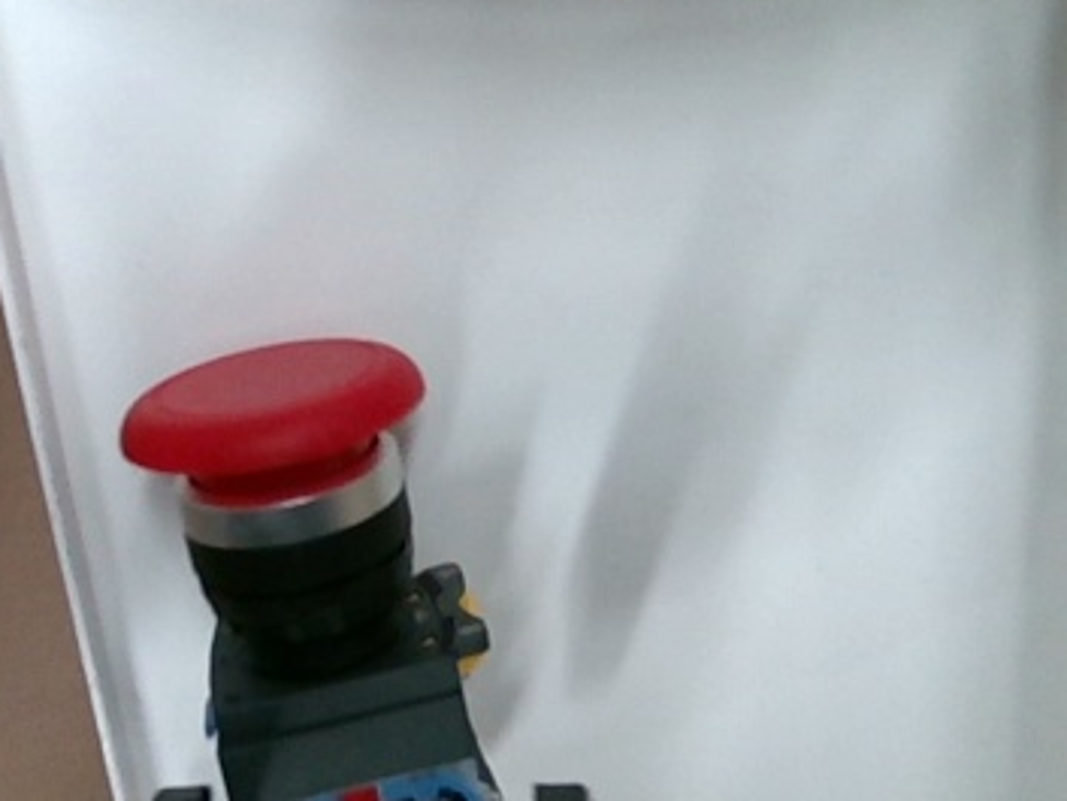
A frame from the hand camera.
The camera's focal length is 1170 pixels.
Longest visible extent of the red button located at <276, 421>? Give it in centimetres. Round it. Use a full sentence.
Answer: In the real world, the longest dimension of the red button located at <276, 421> is about 4 centimetres.
